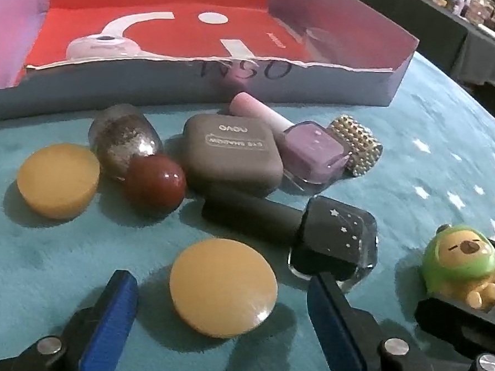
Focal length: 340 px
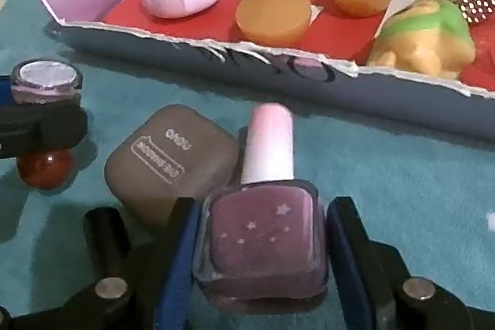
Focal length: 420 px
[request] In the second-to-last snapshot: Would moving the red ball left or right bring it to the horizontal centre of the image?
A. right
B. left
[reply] A.
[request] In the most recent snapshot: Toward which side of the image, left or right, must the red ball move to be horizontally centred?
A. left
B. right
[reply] B.
